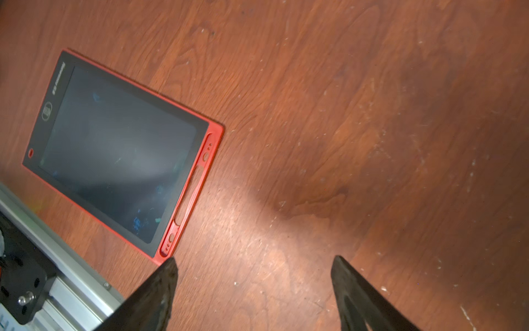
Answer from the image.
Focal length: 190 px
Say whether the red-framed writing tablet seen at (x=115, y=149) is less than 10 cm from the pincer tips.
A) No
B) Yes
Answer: A)
